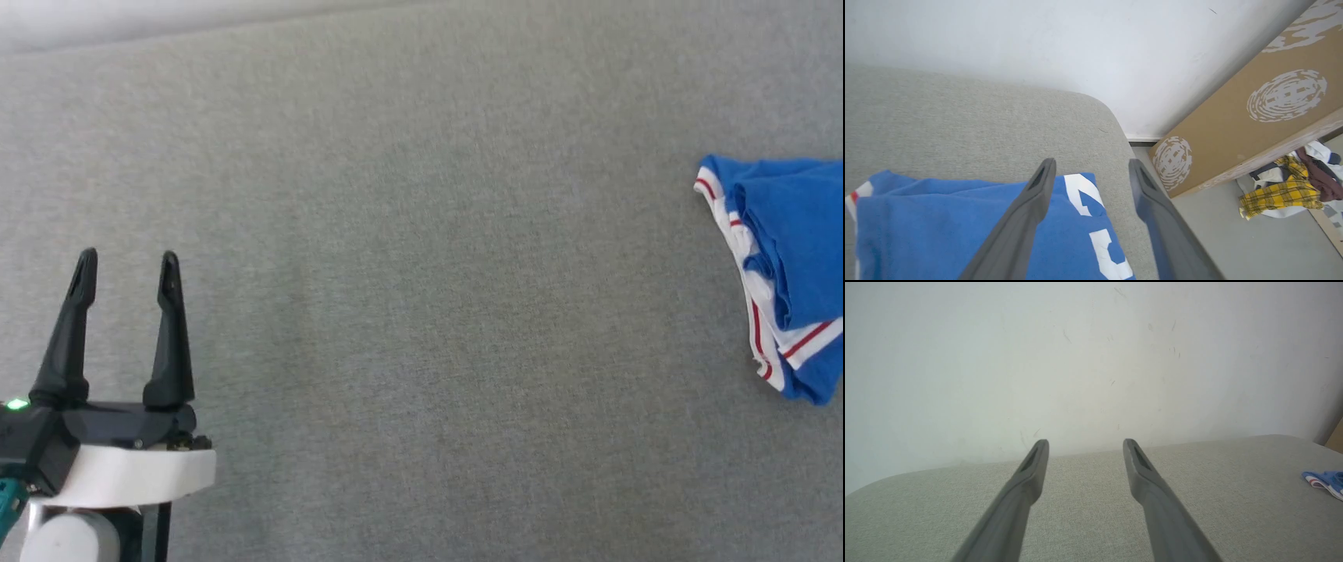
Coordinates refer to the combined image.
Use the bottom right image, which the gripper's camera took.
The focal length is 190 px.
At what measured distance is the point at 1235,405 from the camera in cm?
62.4

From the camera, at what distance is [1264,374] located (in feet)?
1.952

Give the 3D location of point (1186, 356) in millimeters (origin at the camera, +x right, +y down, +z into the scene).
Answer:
(250, -199, 509)

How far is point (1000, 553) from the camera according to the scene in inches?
2.16

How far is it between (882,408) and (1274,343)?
3.480 feet

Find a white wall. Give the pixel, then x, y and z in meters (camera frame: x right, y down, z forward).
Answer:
(1094, 340), at (0.001, -0.209, 0.441)

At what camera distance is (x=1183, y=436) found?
633mm

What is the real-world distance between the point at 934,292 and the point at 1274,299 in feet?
2.706

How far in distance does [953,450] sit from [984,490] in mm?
274

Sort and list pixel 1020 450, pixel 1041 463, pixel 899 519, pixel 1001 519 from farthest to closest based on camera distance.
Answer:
pixel 1020 450 > pixel 899 519 > pixel 1041 463 > pixel 1001 519

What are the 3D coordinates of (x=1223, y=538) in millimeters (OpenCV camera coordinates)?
(151, 126, 216)

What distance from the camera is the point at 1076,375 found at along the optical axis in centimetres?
46.8

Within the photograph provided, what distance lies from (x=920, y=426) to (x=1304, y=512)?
74.5 centimetres

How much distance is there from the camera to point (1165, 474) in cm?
33.2

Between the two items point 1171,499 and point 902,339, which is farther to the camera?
point 902,339

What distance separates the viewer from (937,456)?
481 mm

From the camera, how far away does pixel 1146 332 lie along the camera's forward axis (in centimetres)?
45.8

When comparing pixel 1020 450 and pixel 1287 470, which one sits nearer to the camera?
pixel 1287 470
